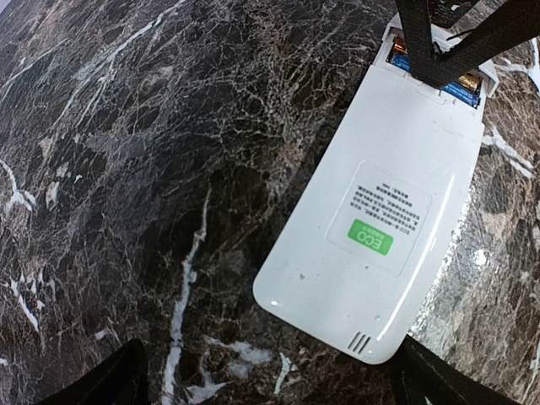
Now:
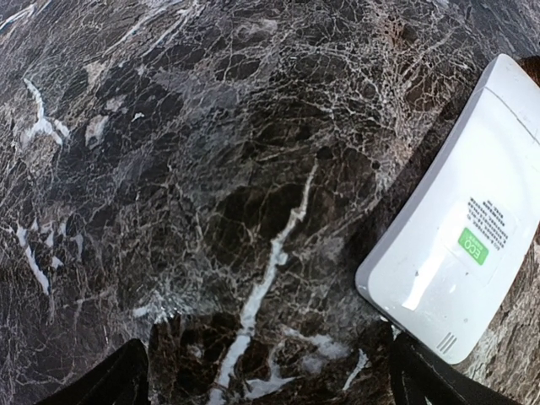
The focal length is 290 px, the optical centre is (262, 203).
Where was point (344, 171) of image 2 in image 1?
[236, 188]
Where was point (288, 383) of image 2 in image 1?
[221, 388]
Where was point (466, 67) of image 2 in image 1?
[363, 47]
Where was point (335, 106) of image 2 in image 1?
[223, 130]
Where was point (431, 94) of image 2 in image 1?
[322, 88]
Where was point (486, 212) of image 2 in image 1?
[382, 196]
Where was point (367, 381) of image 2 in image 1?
[297, 384]
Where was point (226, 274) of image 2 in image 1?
[153, 296]
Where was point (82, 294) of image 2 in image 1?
[60, 327]
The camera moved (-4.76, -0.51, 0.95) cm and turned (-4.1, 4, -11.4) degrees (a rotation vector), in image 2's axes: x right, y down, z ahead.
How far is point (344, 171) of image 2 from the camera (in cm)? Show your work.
Match in image 1: (236, 188)
Lens distortion: small
With the camera's turn undone = (236, 188) rotated by (4.1, -4, 11.4) degrees = (221, 160)
Disparity in x = 221 - 344 = -123 px
Pixels from centre = 221 - 262 = -41 px
Depth = (focal length · move right - pixels from centre · move ahead) / disparity = (290 · (-4.76) - (-41) · 0.95) / (-123) = (-1380.4 - (-38.95)) / (-123) = -1341.45 / (-123) = 10.9 cm
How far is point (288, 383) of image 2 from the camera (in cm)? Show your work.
Match in image 1: (221, 388)
Lens distortion: too large to triangulate
Estimated depth ≈ 9.5 cm
